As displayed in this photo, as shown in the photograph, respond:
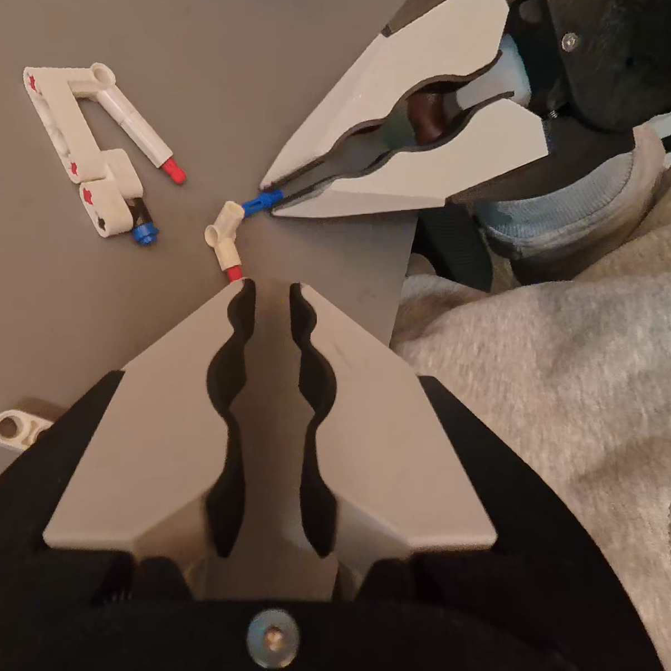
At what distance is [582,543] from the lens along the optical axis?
2.73 inches

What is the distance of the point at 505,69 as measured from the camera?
7.16 inches

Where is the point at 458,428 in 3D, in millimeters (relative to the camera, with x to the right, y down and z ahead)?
(21, 17, 86)

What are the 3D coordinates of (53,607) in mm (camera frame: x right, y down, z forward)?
(-36, 34, 52)

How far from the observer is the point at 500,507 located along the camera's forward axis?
0.073m

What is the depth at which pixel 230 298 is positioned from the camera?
0.118 m

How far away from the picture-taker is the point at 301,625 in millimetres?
52

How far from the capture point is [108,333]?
0.116 meters

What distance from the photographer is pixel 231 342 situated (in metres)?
0.102

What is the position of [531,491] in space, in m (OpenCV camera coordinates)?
(0.030, 0.025, 0.076)

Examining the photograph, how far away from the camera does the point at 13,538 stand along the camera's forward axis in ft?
0.192

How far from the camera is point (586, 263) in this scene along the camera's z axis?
0.314 m
